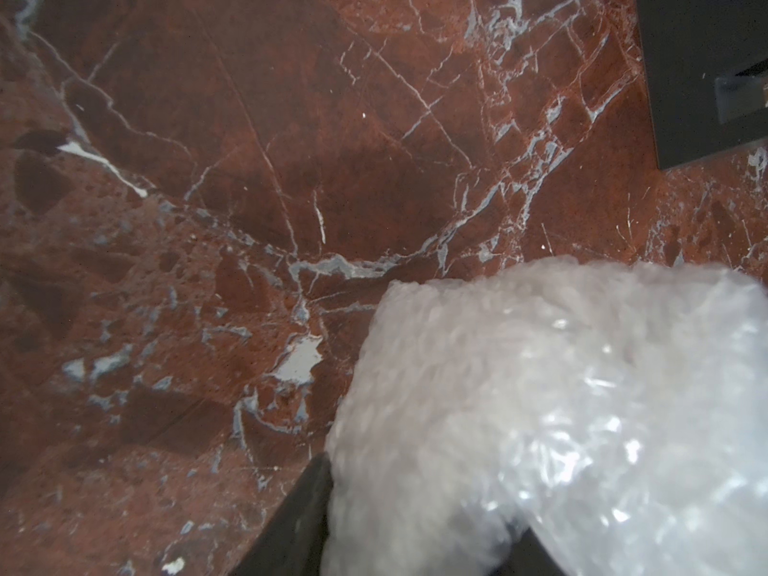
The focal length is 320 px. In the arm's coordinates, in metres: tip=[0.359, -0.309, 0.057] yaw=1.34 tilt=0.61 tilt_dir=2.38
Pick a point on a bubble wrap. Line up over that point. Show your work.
Bubble wrap: at (659, 394)
Going straight down, the gripper lands at: (361, 418)
Gap right in the picture ≈ 0.036 m
Gap up in the picture ≈ 0.029 m
Picture right, in the arm's axes = (cos(yaw), sin(yaw)) = (cos(1.34), sin(1.34)) = (0.229, 0.973)
Picture up, in the arm's axes = (-sin(yaw), cos(yaw)) = (-0.973, 0.229)
Move = gap right × picture right + gap up × picture up = 0.036 × (0.229, 0.973) + 0.029 × (-0.973, 0.229) = (-0.020, 0.042) m
Goal = tip + move = (0.359, -0.309) + (-0.020, 0.042) = (0.339, -0.267) m
Distance to move = √((-0.020)² + 0.042²) = 0.047 m
Lined up to begin with (within 0.02 m)? 0.047 ≥ 0.02, so no
